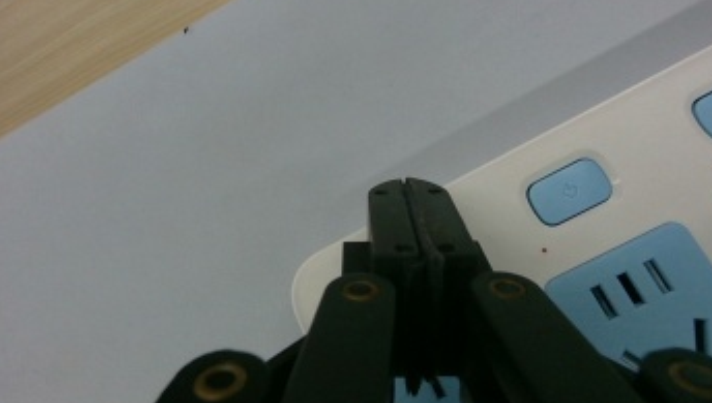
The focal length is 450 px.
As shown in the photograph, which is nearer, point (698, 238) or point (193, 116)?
point (698, 238)

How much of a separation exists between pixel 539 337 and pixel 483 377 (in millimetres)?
14

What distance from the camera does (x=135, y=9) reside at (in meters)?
0.21

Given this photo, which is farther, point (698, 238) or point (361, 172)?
point (361, 172)

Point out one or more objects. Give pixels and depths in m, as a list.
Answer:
- blue switch button (570, 191): 0.104 m

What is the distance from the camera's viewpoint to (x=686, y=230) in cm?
9.6

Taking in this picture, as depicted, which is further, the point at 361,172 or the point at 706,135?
the point at 361,172

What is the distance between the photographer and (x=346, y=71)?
157 millimetres

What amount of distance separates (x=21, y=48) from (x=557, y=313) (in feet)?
0.89

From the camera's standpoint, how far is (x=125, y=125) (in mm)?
177

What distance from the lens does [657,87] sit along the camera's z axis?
0.337 ft

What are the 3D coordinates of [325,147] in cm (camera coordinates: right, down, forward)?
(-1.0, -1.9, 15.4)

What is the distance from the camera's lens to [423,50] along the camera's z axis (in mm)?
152

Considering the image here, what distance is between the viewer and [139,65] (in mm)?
180

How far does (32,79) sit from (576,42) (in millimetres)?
243

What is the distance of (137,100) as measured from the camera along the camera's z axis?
177 millimetres

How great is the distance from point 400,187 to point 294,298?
4.0 cm

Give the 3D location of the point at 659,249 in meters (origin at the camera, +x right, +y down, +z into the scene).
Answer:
(0.067, 0.010, 0.097)
